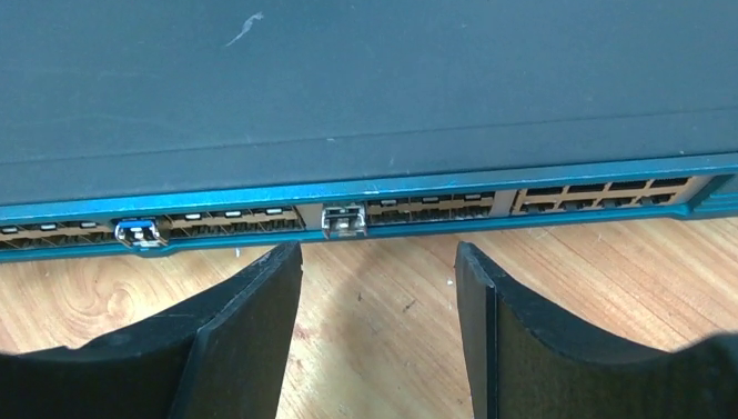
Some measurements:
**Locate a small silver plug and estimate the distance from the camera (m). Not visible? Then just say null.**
[343, 220], 0.17 m

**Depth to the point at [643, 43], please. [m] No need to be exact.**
Approximately 0.16 m

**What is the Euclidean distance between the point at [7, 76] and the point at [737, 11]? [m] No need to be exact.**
Approximately 0.27 m

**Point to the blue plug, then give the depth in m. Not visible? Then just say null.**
[139, 230], 0.16 m

